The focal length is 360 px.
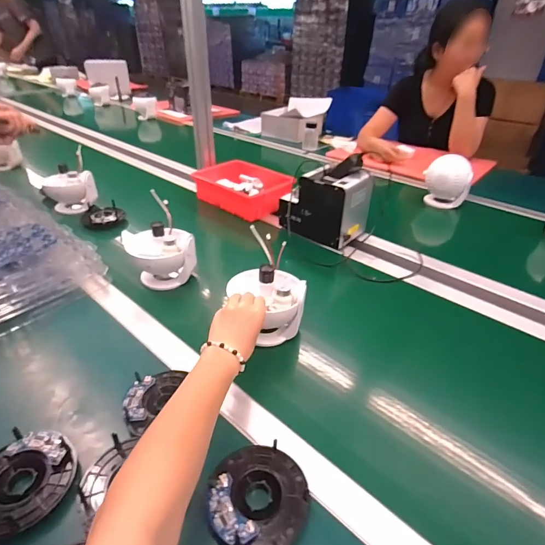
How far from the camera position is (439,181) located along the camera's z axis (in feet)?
3.26

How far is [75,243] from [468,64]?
1.43 metres

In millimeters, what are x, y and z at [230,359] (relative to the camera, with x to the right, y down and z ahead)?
(-47, 98, 402)

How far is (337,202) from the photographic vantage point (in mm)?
747

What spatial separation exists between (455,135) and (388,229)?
0.47 m

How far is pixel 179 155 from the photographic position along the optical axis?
2082mm

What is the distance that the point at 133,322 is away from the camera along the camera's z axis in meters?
0.59

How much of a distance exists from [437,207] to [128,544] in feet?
3.51

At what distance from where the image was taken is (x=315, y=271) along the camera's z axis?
36.41 inches

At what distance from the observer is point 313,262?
0.91m

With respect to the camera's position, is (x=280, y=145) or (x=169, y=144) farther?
(x=169, y=144)

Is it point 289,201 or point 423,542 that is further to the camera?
point 289,201

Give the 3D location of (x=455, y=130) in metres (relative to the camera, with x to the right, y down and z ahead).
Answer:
(0.678, -0.526, 1.340)

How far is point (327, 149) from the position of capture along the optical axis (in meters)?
1.50

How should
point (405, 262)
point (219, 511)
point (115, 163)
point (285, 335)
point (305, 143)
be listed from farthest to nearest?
point (305, 143)
point (115, 163)
point (405, 262)
point (285, 335)
point (219, 511)

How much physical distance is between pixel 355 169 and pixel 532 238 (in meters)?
0.54

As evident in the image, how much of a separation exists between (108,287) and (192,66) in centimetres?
62.9

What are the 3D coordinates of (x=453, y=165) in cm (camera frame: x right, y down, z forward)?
(49.5, -29.4, 98.5)

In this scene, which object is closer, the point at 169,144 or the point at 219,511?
the point at 219,511

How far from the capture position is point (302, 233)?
831 mm

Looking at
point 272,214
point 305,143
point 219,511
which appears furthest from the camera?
point 305,143

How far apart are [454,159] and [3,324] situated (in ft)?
3.59

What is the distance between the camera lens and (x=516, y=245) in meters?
1.01
